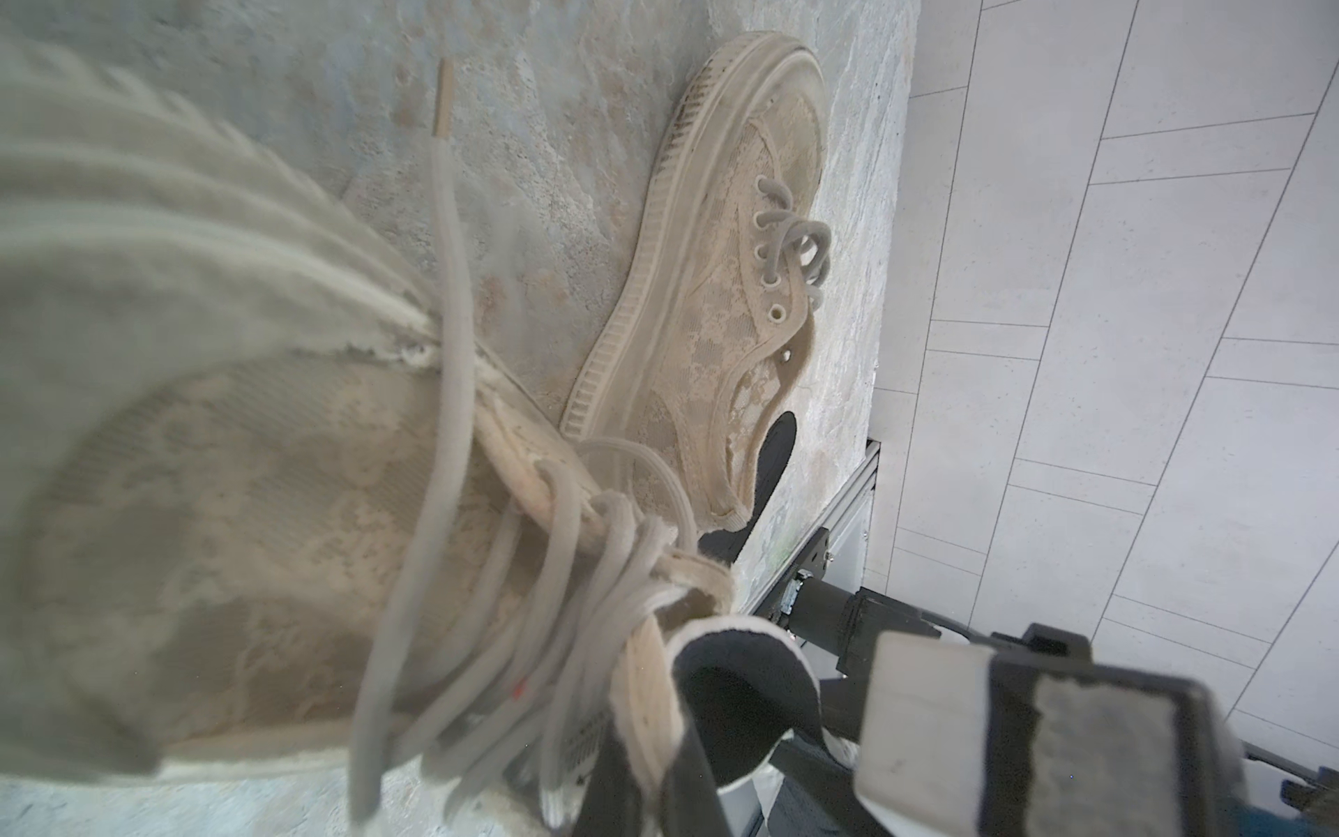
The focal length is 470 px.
The span of the shoe at (699, 356) from edge to edge is 8.8 cm.
The z-distance from the camera to the shoe at (699, 356) is 19.1 cm.
The span of the shoe at (699, 356) along its longest direction is 19.5 cm.
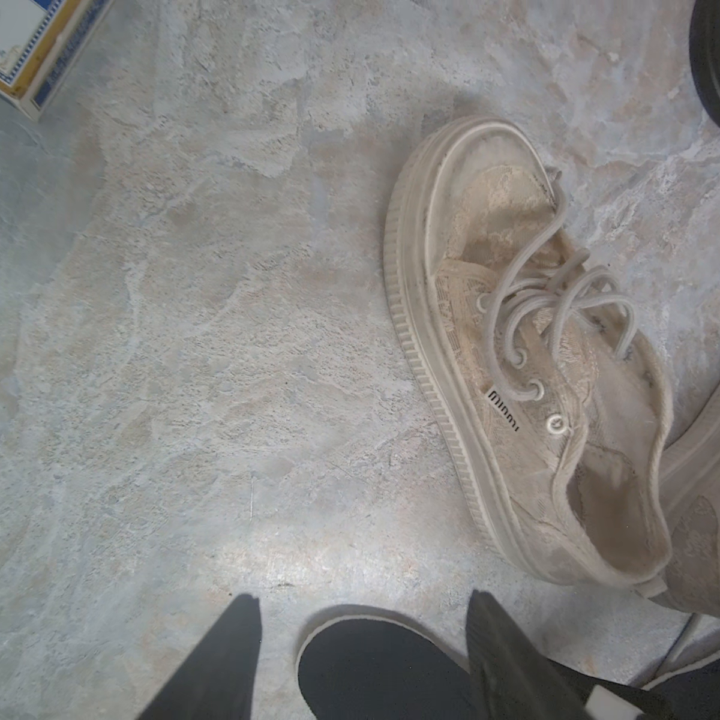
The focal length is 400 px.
The z-distance from the camera to the shoe at (541, 376) is 17.2 cm.
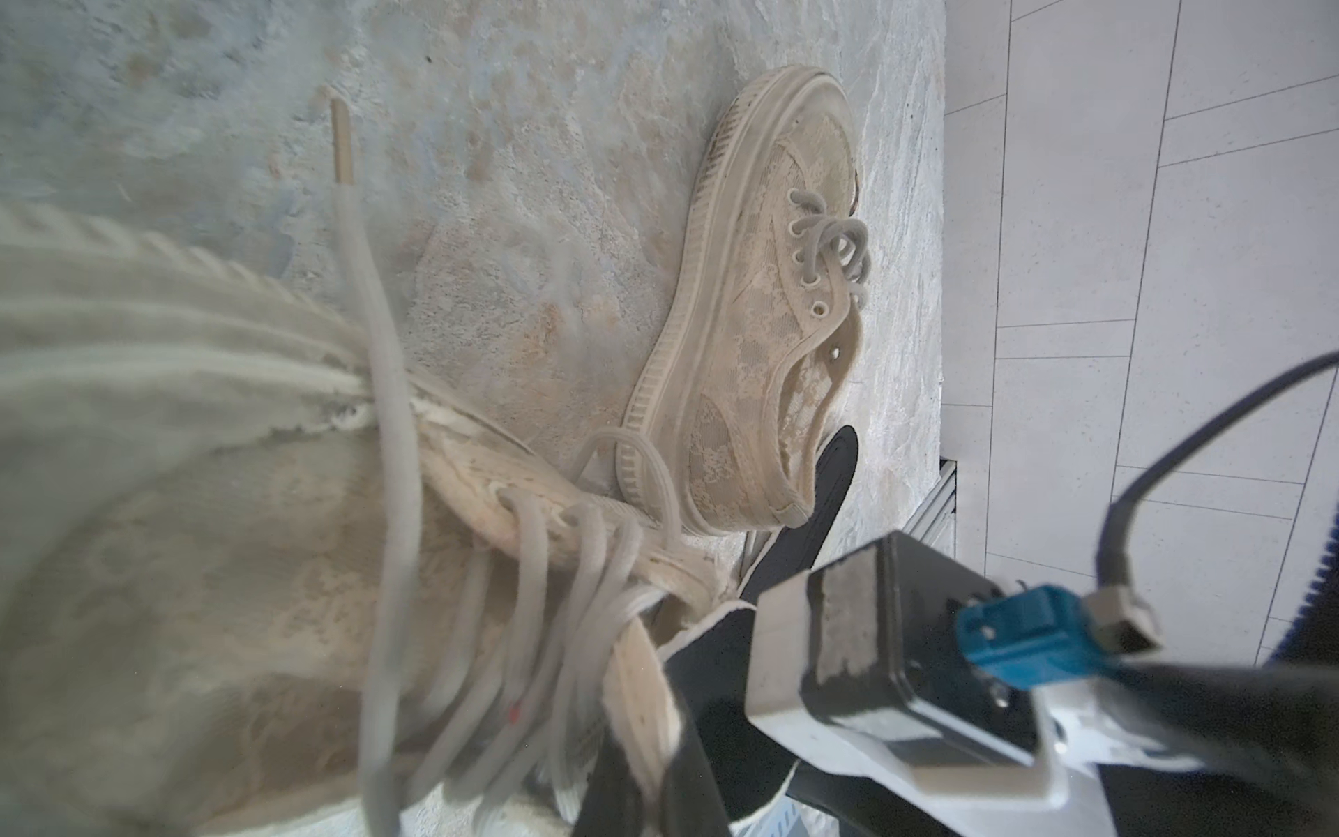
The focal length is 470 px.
The z-distance from the camera to the shoe at (755, 350) is 19.9 cm.
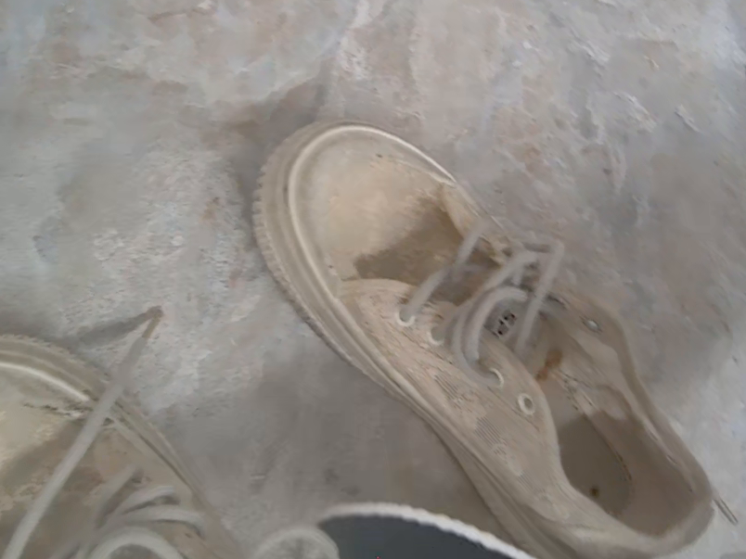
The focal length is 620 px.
The z-distance from the camera to the shoe at (447, 311) is 25.3 cm.
